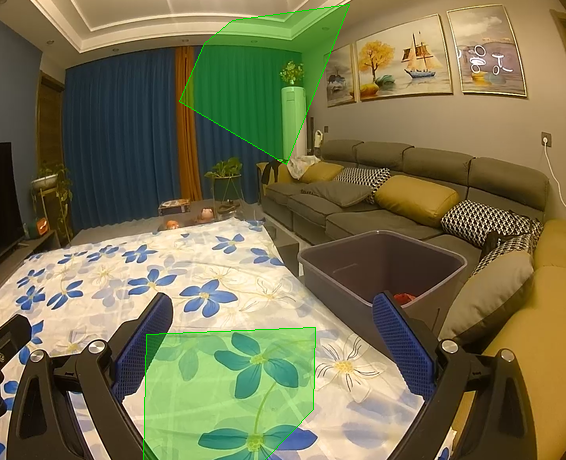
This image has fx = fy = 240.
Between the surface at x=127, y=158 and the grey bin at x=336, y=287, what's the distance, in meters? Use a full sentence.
The surface at x=127, y=158 and the grey bin at x=336, y=287 are 3.2 m apart.

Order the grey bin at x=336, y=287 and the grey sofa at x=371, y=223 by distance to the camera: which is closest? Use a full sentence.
When the grey bin at x=336, y=287 and the grey sofa at x=371, y=223 are compared by distance to the camera, the closer is the grey bin.

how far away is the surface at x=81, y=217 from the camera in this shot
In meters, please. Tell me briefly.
The depth of the surface at x=81, y=217 is 2.5 m.

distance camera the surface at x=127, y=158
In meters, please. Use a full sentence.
From the viewpoint of this photo, the surface at x=127, y=158 is 2.6 m away.

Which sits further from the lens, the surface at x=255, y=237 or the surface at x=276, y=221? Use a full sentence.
From the camera's viewpoint, the farther of the surface at x=276, y=221 and the surface at x=255, y=237 is the surface at x=276, y=221.

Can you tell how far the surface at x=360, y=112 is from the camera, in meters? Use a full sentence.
Seen from the camera, the surface at x=360, y=112 lies at a depth of 2.4 m.

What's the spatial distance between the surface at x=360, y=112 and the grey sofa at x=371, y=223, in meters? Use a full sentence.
The surface at x=360, y=112 and the grey sofa at x=371, y=223 sit about 1.6 m from each other.

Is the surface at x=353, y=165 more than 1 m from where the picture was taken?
yes

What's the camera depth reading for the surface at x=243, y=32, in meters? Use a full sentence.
The z-distance from the camera to the surface at x=243, y=32 is 2.3 m.

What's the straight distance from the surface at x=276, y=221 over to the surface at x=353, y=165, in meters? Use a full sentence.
A straight line from the surface at x=276, y=221 to the surface at x=353, y=165 would be 1.0 m long.

